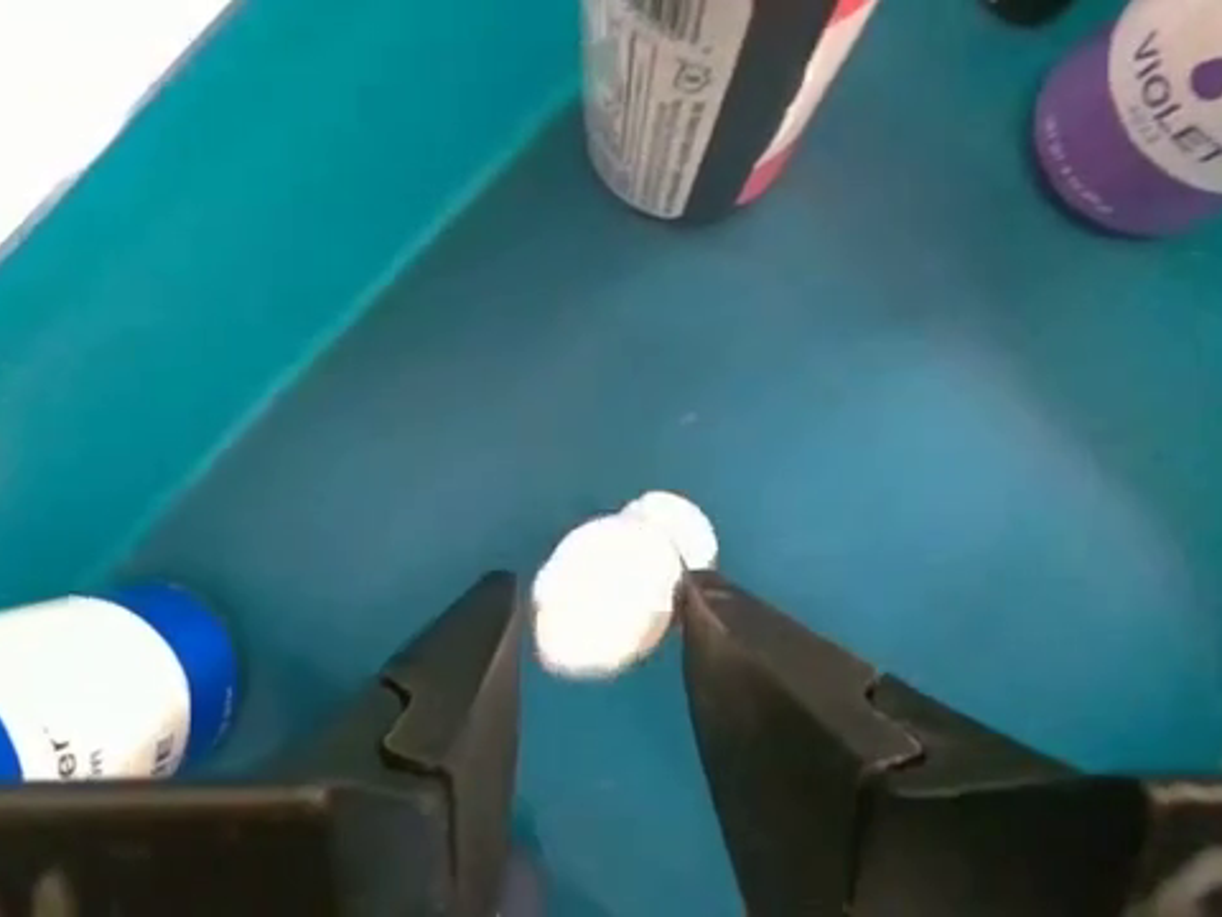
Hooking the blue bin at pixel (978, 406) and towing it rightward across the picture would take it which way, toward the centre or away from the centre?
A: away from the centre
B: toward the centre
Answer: A
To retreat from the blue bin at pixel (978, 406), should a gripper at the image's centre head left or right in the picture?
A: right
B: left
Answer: B
